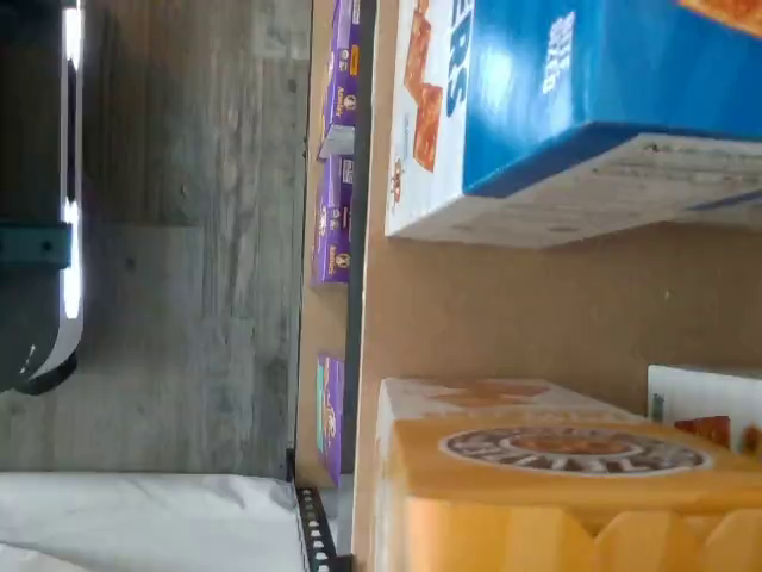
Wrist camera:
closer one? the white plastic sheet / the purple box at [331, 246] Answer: purple box
